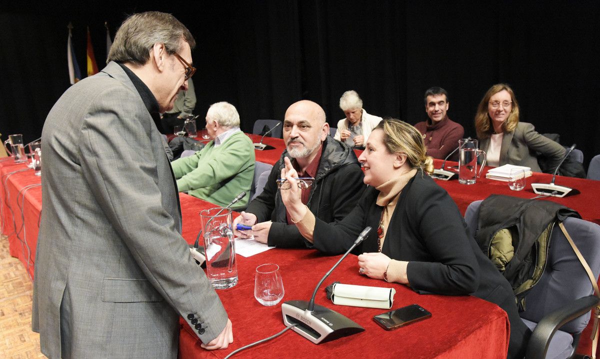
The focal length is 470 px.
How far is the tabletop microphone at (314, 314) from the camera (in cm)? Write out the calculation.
Opposite edges: (281, 310), (371, 228)
Real span parallel to the image plane ≈ 31.2 cm
Span in pixels = √((371 − 281)² + (310 − 228)²) = 122 px
Distance = focal length × real span / span in pixels = 470 × 31.2 / 122 = 120.2 cm
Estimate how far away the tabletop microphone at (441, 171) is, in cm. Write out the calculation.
Opposite edges: (458, 149), (432, 176)
Real span parallel to the image plane ≈ 25.0 cm
Span in pixels = √((458 − 432)² + (176 − 149)²) = 37 px
Distance = focal length × real span / span in pixels = 470 × 25.0 / 37 = 317.6 cm
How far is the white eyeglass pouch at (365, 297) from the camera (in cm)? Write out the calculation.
Opposite edges: (326, 292), (393, 299)
Real span parallel to the image plane ≈ 19.2 cm
Span in pixels = √((393 − 326)² + (299 − 292)²) = 67 px
Distance = focal length × real span / span in pixels = 470 × 19.2 / 67 = 134.7 cm
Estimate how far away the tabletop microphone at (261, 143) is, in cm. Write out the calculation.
Opposite edges: (281, 122), (255, 149)
Real span parallel to the image plane ≈ 35.0 cm
Span in pixels = √((281 − 255)² + (149 − 122)²) = 37 px
Distance = focal length × real span / span in pixels = 470 × 35.0 / 37 = 444.6 cm
